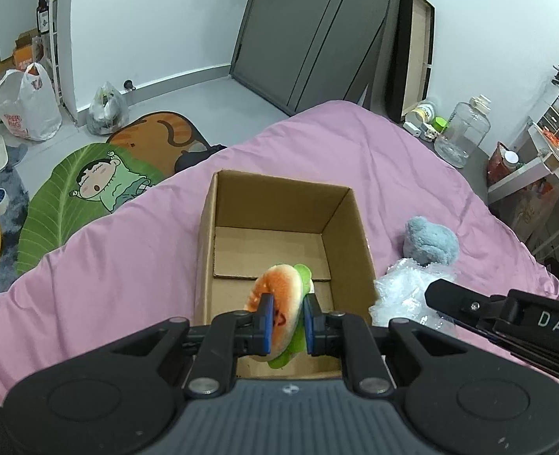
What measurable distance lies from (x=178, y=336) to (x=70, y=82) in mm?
1259

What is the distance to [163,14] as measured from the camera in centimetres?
89.5

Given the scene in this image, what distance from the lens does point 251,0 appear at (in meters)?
1.146

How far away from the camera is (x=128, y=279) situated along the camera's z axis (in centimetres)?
27.5

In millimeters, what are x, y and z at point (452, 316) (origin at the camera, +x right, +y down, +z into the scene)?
(92, 47, 131)

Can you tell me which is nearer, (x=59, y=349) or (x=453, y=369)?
(x=453, y=369)

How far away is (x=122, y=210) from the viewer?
1.050ft

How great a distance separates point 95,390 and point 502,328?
13.5 cm

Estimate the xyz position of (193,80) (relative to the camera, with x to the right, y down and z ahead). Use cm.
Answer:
(-44.3, -75.1, 131.3)

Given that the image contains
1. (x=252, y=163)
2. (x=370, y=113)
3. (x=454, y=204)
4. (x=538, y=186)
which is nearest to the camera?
(x=252, y=163)

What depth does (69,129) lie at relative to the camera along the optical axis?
933 mm

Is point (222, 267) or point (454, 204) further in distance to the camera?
point (454, 204)

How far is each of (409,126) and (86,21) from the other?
1.153 m

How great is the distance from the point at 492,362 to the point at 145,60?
138.1cm

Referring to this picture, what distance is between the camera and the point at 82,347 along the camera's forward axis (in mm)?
217

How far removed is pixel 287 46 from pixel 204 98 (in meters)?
0.474

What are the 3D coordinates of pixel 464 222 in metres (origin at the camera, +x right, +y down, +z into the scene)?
(0.364, -0.011, 0.495)

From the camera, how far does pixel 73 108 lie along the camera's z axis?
91.9 centimetres

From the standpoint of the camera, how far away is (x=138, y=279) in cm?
28.0

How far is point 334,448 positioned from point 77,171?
1101 millimetres

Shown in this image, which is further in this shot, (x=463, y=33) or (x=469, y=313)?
(x=463, y=33)

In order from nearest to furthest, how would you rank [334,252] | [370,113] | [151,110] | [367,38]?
[334,252], [370,113], [367,38], [151,110]

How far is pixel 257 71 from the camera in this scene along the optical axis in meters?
1.380
